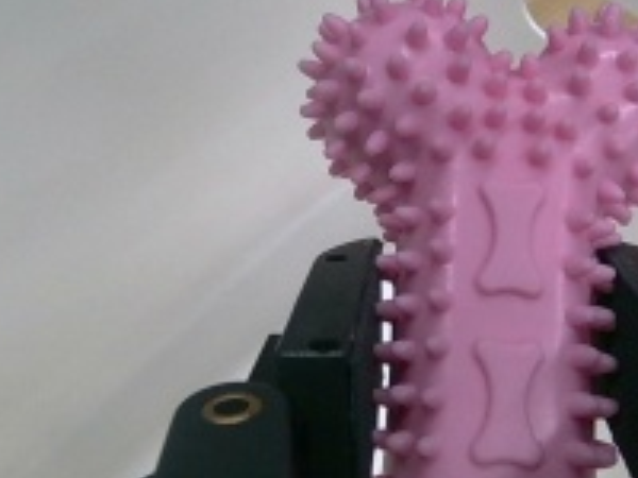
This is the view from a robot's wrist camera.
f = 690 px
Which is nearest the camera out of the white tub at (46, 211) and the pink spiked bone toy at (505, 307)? The pink spiked bone toy.
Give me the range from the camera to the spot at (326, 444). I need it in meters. 0.076 m.
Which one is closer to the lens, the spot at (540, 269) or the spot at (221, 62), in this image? The spot at (540, 269).
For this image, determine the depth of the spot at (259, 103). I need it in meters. 0.226 m.
